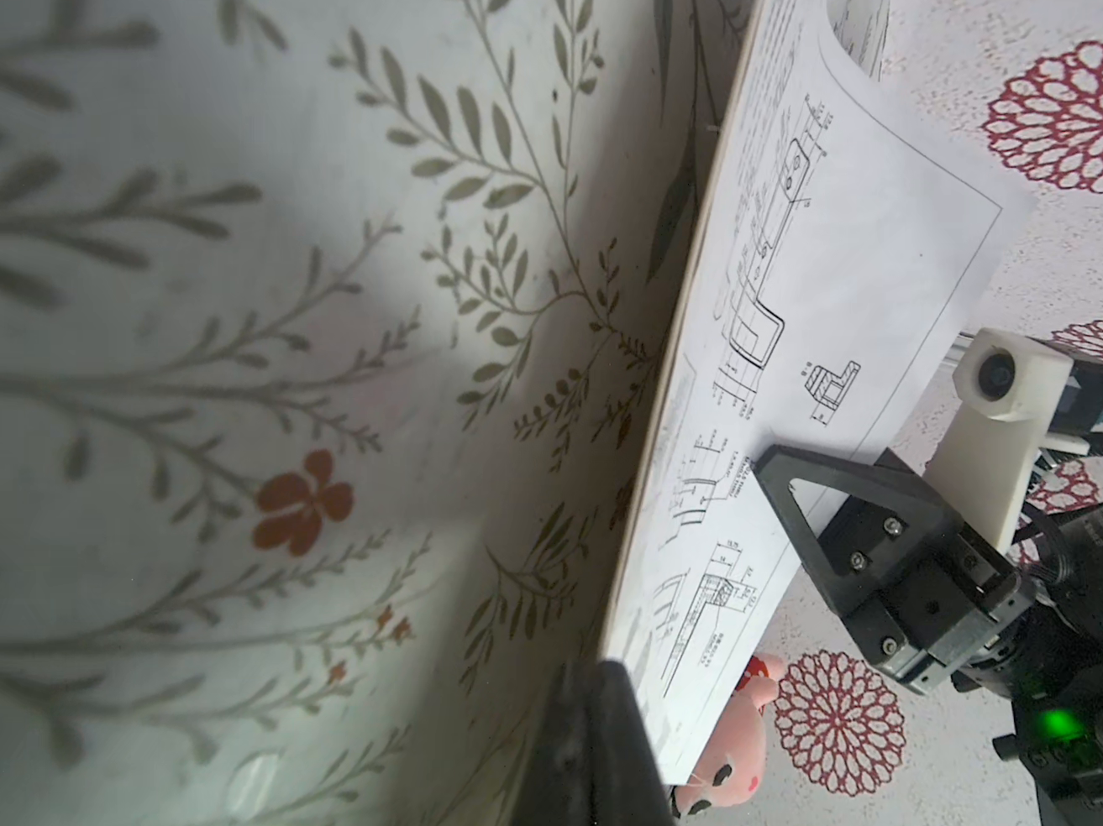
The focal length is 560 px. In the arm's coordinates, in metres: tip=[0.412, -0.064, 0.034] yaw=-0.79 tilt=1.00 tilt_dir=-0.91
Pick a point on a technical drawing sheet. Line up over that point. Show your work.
Technical drawing sheet: at (857, 224)
Going straight down, the gripper lands at: (440, 597)
Gap right in the image ~ 0.179 m
Gap up in the image ~ 0.026 m
Image right, in the arm's axes = (cos(yaw), sin(yaw)) = (cos(-0.79), sin(-0.79)) = (0.704, -0.710)
Image up, in the arm's axes = (-sin(yaw), cos(yaw)) = (0.710, 0.704)
Move = gap right * image right + gap up * image up = 0.179 * (0.704, -0.710) + 0.026 * (0.710, 0.704) = (0.144, -0.109) m
Goal = tip + move = (0.412, -0.064) + (0.144, -0.109) = (0.556, -0.173) m
Distance to move = sqrt(0.144**2 + (-0.109)**2) = 0.181 m
Already lined up (within 0.02 m)? 0.181 >= 0.02, so no
